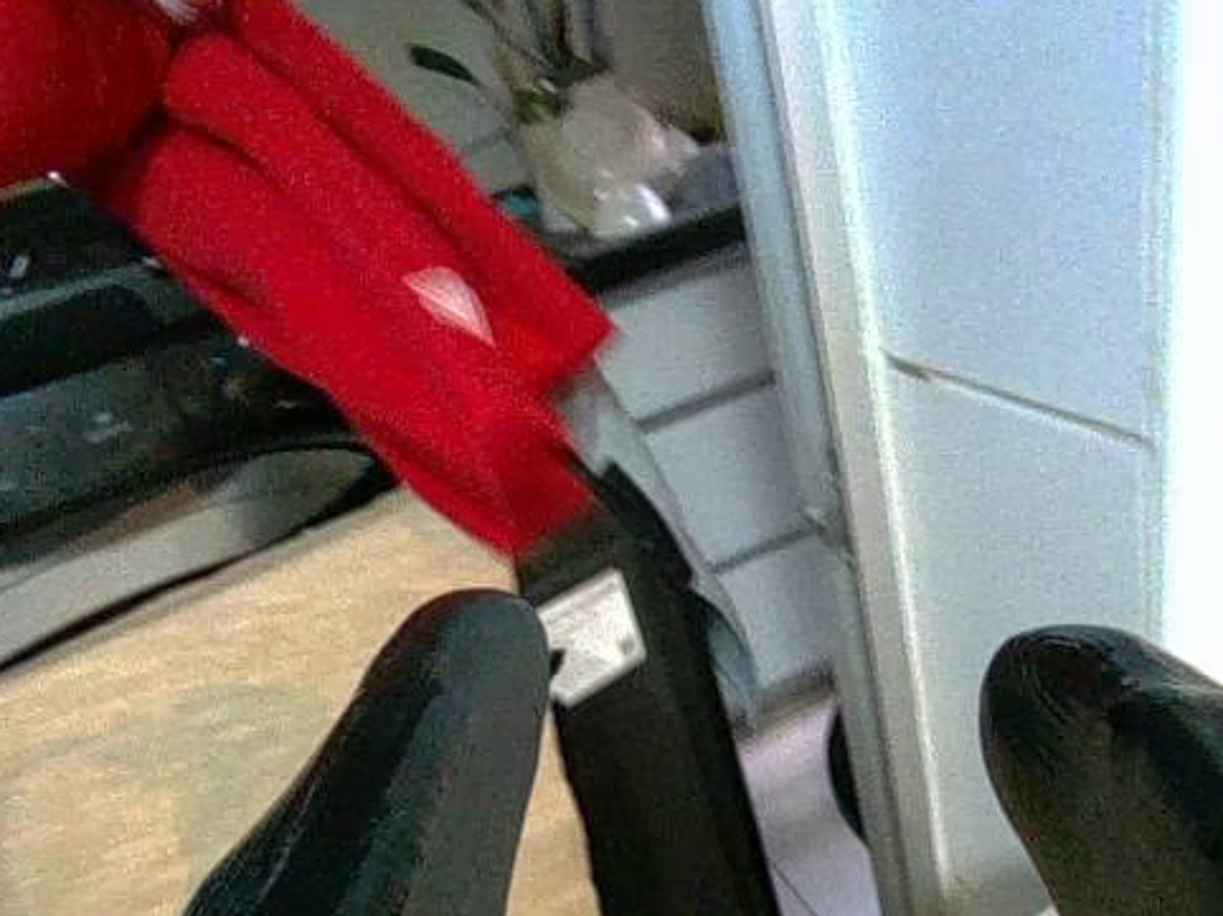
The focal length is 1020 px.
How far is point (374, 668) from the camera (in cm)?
8.2
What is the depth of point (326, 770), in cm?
7.0
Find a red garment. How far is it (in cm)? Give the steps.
Location: (285, 189)
Edge pixels: (165, 74), (570, 455)
Size in the image = √((570 - 165)² + (455 - 74)²) = 556 px
Actual size ≈ 18.6 cm
Distance = focal length · actual size / size in the image = 1020 · 18.6 / 556 = 34.1 cm
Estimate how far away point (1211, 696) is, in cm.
7.9
